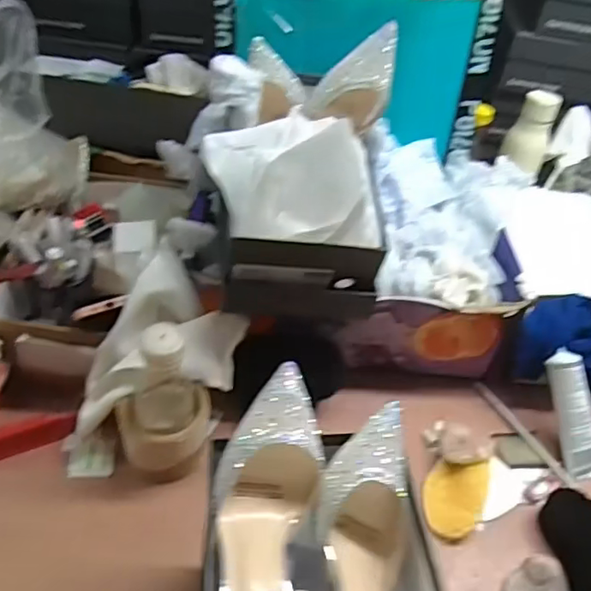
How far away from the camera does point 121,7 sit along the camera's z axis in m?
0.925

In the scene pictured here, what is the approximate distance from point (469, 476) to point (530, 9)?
714 mm

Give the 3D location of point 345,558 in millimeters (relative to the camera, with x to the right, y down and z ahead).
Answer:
(36, 188, 413)

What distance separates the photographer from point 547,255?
2.677 ft

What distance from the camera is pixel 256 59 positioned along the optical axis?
2.211 ft

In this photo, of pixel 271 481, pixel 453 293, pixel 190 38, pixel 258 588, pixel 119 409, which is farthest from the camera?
pixel 190 38

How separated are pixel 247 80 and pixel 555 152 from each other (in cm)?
54.8

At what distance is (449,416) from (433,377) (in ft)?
0.213

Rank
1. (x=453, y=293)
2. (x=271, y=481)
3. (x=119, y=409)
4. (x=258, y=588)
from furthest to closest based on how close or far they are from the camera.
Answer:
1. (x=453, y=293)
2. (x=119, y=409)
3. (x=271, y=481)
4. (x=258, y=588)

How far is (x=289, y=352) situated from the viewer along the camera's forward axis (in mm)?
696

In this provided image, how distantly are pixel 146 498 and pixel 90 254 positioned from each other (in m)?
0.299

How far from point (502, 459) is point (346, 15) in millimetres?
573

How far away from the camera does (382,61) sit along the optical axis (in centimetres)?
62.4

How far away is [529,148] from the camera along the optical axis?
2.957ft

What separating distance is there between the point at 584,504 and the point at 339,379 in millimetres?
293

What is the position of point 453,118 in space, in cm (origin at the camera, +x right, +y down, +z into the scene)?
(21.9, -24.6, 80.6)

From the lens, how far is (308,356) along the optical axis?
700 mm

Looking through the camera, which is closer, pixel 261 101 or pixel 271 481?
pixel 271 481

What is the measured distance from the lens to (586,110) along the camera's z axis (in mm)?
913

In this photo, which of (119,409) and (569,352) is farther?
(569,352)

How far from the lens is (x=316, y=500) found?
0.429 meters

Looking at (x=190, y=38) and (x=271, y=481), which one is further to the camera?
(x=190, y=38)

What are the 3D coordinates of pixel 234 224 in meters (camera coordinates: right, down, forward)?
(-0.059, -0.068, 0.558)
